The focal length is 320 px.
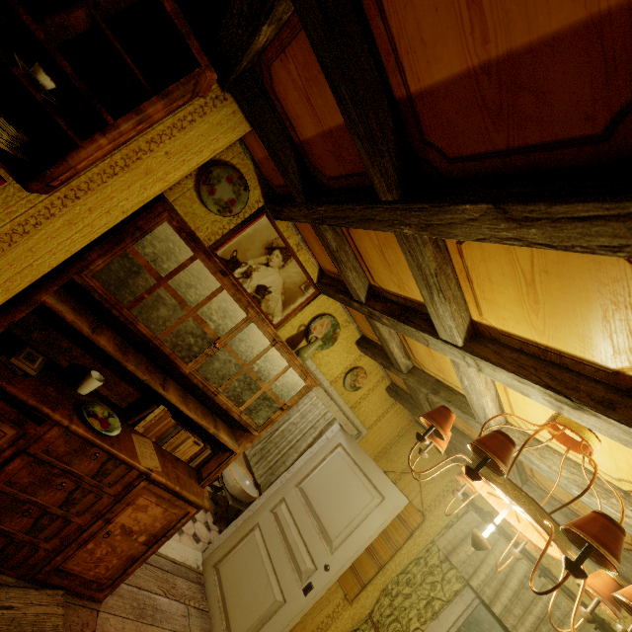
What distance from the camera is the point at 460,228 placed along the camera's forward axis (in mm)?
1028

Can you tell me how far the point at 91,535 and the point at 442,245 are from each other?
2782 millimetres

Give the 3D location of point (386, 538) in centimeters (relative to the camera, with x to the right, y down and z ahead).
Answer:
(77, 243, 344)

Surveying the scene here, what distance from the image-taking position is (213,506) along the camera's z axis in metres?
4.57

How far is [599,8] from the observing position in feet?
1.86

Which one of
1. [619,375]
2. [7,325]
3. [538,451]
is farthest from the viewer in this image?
[538,451]

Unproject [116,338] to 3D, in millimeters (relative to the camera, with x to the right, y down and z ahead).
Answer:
(-1353, 150, 2139)

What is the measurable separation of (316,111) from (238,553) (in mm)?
3947

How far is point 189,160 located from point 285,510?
3379 millimetres

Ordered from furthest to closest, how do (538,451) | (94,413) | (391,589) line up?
(391,589) > (94,413) > (538,451)

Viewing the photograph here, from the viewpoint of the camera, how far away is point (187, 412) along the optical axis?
229cm

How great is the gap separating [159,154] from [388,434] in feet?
12.7

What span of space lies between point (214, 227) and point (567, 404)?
2.36 m

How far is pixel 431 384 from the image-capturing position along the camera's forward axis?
2.54m

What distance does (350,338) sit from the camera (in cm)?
336

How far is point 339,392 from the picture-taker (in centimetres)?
352

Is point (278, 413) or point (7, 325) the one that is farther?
point (278, 413)

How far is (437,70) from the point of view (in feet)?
2.85

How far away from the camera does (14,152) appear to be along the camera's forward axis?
53.4 inches

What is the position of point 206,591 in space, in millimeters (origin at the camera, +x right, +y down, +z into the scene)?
(-1092, 2752, 3162)

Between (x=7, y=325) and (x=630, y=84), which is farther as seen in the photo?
(x=7, y=325)

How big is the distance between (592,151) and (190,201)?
89.3 inches

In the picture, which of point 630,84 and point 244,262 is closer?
point 630,84
